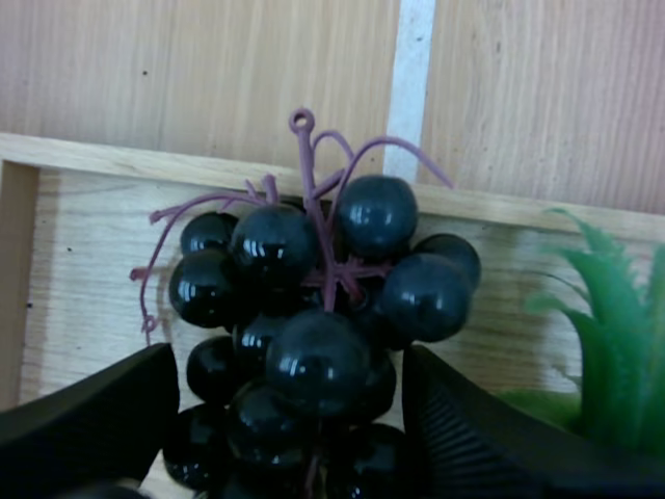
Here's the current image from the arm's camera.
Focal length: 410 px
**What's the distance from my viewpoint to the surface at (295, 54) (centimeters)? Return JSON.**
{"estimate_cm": 14.1}

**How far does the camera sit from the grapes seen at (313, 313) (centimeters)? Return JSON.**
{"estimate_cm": 8.4}

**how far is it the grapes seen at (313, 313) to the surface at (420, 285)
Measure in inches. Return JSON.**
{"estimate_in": 1.0}

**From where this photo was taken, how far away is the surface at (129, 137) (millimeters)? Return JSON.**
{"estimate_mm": 144}

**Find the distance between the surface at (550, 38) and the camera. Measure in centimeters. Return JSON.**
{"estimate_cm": 13.8}

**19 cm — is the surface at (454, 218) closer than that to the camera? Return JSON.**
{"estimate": true}

